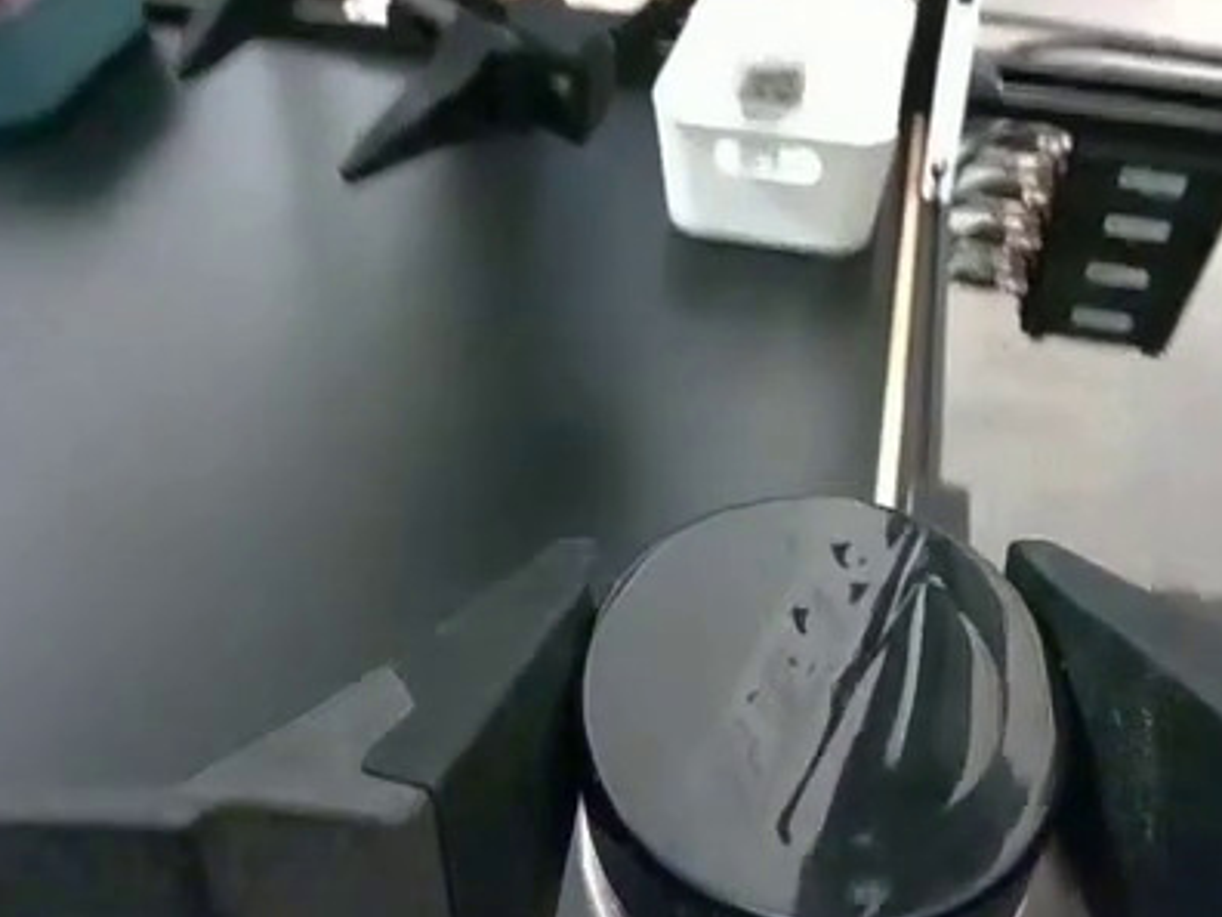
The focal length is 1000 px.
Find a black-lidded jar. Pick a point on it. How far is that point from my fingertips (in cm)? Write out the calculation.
Where the fingertips would meet: pixel (808, 582), depth ≈ 11.0 cm
Black-lidded jar: pixel (819, 708), depth ≈ 8.4 cm
Ahead = object depth − fingertip depth = 8.4 − 11.0 = -2.6 cm
Right of the fingertips ≈ -0.1 cm
Down from the fingertips ≈ 0.6 cm
Distance = √(ahead² + right² + down²) = √((-2.6)² + (-0.1)² + 0.6²) = 2.7 cm
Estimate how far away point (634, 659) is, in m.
0.088
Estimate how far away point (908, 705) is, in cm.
8.4
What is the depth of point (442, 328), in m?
0.528
